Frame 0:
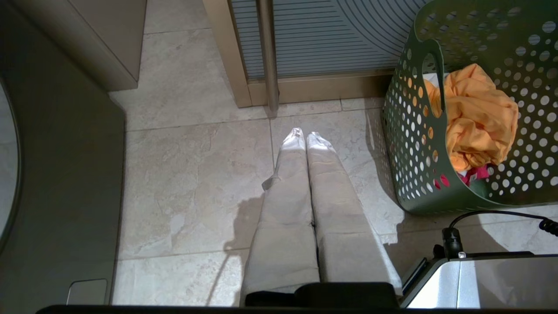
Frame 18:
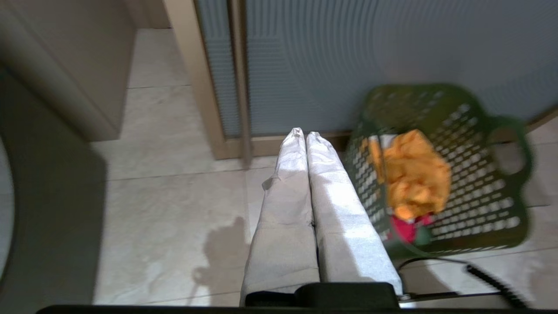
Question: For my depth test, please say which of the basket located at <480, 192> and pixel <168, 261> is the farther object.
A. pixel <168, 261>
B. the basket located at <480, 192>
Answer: A. pixel <168, 261>

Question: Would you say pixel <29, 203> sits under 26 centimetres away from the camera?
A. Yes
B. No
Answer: B. No

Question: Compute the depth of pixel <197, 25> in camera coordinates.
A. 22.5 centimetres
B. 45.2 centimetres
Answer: B. 45.2 centimetres

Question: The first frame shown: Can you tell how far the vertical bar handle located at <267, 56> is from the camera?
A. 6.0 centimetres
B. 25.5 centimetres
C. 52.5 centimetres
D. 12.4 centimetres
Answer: C. 52.5 centimetres

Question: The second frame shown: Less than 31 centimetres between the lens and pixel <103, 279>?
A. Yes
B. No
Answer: B. No

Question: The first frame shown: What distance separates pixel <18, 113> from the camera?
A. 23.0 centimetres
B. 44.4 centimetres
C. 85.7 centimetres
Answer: B. 44.4 centimetres

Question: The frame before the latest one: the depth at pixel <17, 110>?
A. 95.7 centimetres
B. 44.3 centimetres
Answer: B. 44.3 centimetres

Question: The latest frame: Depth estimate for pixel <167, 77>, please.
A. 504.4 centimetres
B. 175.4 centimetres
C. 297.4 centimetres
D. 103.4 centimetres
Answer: D. 103.4 centimetres

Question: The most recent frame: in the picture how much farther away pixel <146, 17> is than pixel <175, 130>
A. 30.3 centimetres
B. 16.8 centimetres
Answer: B. 16.8 centimetres

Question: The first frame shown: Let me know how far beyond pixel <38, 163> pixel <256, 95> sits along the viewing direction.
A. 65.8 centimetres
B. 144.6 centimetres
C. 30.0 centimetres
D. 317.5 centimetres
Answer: C. 30.0 centimetres

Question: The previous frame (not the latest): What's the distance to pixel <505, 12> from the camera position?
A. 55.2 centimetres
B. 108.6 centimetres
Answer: A. 55.2 centimetres

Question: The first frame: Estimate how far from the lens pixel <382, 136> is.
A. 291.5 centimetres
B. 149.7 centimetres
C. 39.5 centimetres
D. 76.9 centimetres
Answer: D. 76.9 centimetres

